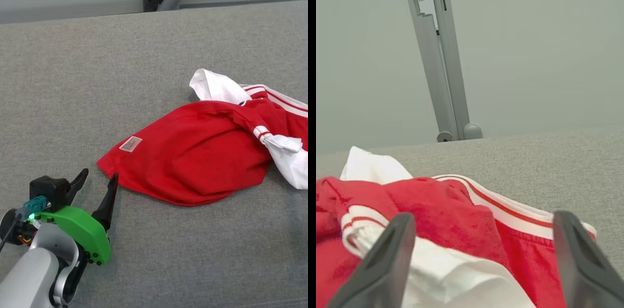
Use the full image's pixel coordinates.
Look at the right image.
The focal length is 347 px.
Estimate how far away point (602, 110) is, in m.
0.706
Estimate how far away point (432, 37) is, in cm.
64.4
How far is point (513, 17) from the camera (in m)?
0.618
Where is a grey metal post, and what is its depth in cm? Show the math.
Pixel: (436, 42)
Edges: (418, 44), (456, 36)
Size in pixels = √((456 − 418)² + (44 − 36)²) = 39 px
Real size ≈ 7.3 cm
Distance from the camera = focal length × real size ÷ size in pixels = 347 × 7.3 ÷ 39 = 65.0 cm
